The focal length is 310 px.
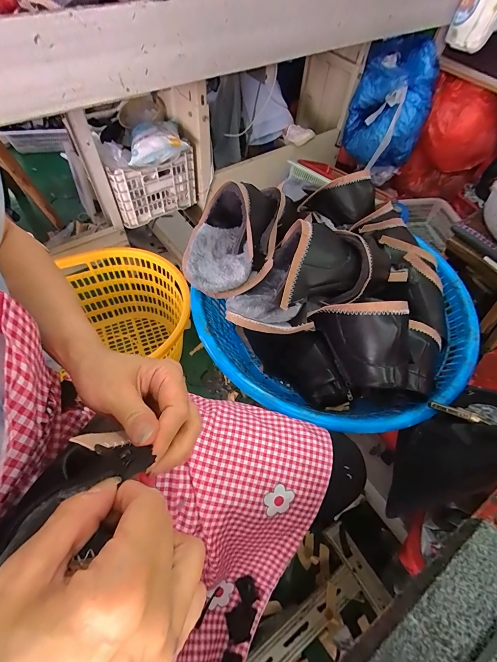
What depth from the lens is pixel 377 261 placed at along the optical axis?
0.551m

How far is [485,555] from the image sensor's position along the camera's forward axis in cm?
22.9

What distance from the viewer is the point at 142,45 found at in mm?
630

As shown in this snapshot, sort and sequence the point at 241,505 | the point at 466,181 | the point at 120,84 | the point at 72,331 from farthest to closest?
1. the point at 466,181
2. the point at 120,84
3. the point at 241,505
4. the point at 72,331

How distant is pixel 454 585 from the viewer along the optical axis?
21.9cm

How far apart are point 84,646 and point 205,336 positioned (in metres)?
0.439

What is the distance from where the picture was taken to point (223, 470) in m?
0.366

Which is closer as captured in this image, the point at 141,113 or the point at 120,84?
the point at 120,84

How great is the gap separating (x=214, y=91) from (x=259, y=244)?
962mm

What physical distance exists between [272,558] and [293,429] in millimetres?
175

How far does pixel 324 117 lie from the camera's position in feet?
4.389

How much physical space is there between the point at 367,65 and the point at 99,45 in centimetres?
95.6

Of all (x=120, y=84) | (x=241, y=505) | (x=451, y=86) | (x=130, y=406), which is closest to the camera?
(x=130, y=406)

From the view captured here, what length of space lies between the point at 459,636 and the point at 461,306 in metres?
0.538

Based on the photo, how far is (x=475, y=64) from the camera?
3.349 ft

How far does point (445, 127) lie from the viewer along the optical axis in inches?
46.56

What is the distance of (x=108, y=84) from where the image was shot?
25.43 inches

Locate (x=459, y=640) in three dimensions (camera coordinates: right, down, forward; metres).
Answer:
(0.140, 0.205, 0.203)

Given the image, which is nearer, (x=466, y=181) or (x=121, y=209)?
(x=121, y=209)

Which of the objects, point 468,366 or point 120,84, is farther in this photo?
point 120,84

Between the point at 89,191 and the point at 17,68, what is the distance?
2.559 feet

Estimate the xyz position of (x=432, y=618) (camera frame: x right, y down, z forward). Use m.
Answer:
(0.125, 0.195, 0.209)

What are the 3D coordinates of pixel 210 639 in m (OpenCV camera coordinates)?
(-0.049, 0.395, 0.393)
